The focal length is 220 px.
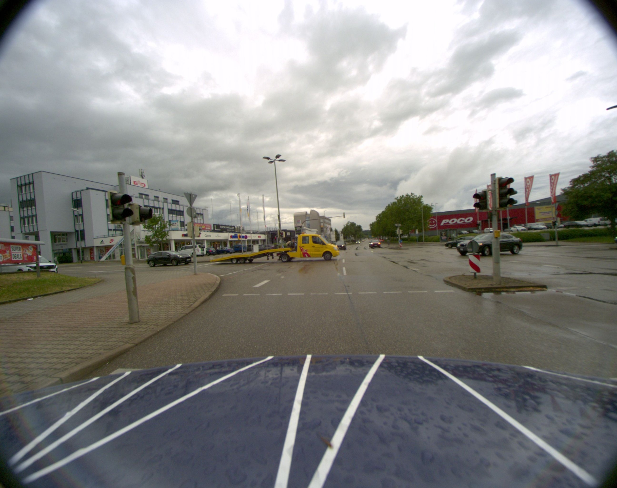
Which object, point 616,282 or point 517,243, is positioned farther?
point 517,243

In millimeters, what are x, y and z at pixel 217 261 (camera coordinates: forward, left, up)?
(19915, 8508, -1430)

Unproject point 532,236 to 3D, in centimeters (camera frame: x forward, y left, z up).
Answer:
(2866, -2943, 126)

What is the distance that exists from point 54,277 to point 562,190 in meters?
46.2

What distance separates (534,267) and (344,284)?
8670 mm

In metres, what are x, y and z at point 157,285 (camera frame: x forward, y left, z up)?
(9.46, 6.66, -1.71)

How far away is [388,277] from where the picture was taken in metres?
9.33

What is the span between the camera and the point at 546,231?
96.4 ft

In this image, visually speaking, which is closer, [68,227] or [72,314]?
[72,314]

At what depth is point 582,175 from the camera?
976 inches

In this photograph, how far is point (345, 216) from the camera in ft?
113

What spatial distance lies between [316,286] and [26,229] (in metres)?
63.4

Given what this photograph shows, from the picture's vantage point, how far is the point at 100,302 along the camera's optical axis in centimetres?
681

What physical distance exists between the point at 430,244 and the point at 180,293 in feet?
197

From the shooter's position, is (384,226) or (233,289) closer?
(233,289)

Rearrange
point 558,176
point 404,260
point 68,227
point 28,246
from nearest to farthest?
point 28,246 < point 404,260 < point 558,176 < point 68,227

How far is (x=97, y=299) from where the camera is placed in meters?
7.14

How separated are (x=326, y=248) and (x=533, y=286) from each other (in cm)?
1307

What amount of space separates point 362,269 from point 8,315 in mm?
12687

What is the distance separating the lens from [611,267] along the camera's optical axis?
28.9ft

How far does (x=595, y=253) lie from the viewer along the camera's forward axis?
540 inches

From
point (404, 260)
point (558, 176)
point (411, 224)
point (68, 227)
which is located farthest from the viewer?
point (411, 224)

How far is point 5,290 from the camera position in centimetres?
747
